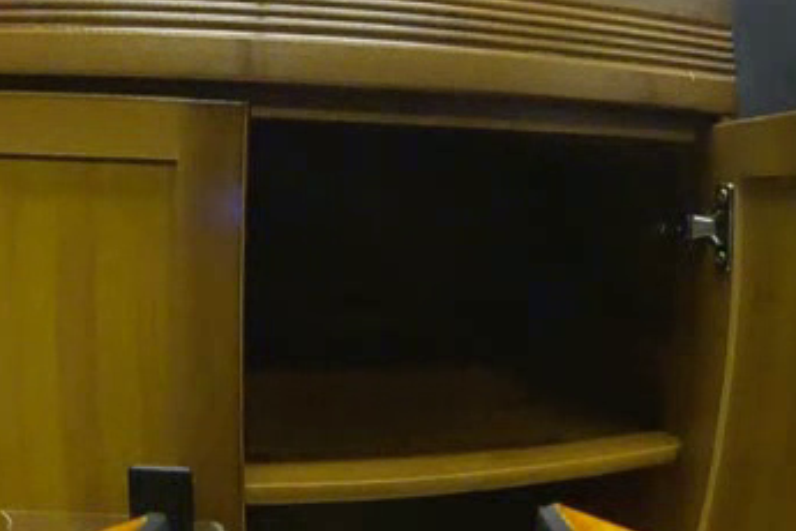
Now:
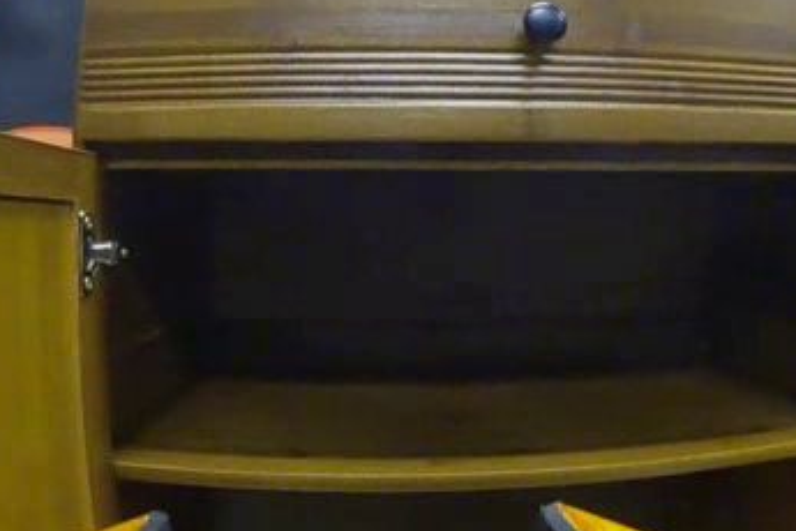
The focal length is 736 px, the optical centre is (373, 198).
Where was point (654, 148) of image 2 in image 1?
[406, 97]
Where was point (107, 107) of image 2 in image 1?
out of view
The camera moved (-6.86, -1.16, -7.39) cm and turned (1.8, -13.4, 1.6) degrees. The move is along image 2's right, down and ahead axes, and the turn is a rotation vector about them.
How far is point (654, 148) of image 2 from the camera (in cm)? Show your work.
Match in image 1: (406, 97)
Lens distortion: too large to triangulate
Depth ~ 39.6 cm
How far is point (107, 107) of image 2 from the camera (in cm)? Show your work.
Match in image 1: out of view, so can't triangulate
Depth ~ 38.8 cm
